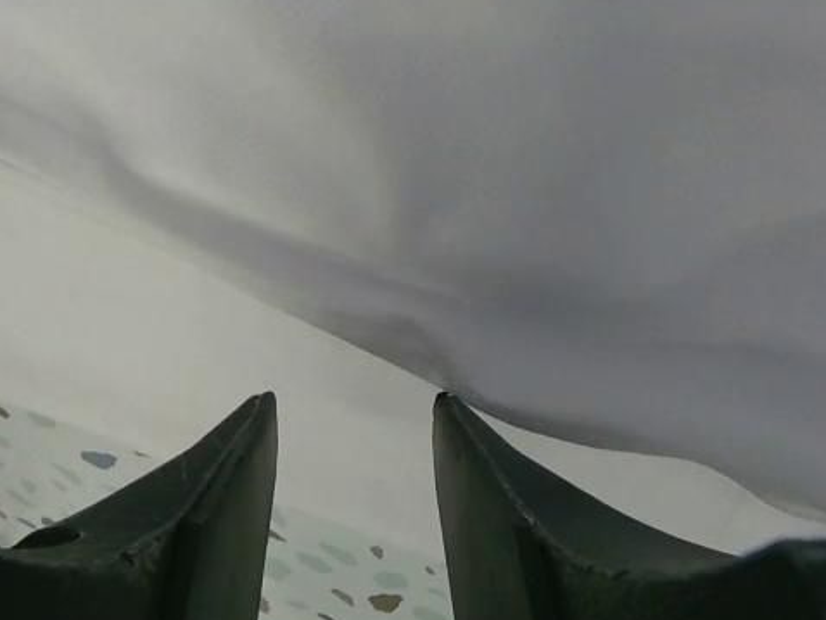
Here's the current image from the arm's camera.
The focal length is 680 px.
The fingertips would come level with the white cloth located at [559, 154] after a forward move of 2 centimetres.
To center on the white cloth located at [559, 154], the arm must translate right.
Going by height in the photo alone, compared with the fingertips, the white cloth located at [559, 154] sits higher.
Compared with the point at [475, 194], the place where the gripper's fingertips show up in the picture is lower.
